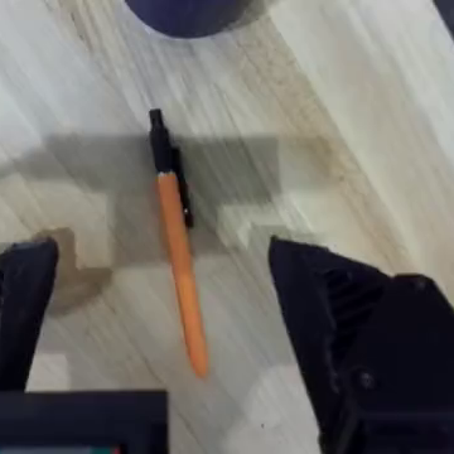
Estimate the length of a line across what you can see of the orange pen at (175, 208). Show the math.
Physical span ~ 14.6 cm
Opposite edges: (161, 111), (201, 377)
Span in the image = sqrt((201 - 161)**2 + (377 - 111)**2) = 269 px
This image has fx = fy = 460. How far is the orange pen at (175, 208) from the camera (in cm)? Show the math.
Distance from the camera = focal length * physical span / span in the image = 460 * 14.6 / 269 = 25.0 cm
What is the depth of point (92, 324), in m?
0.25
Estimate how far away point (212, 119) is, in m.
0.25
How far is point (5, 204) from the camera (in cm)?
23.7
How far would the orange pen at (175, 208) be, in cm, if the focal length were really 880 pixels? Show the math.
Distance from the camera = focal length * physical span / span in the image = 880 * 14.6 / 269 = 47.8 cm
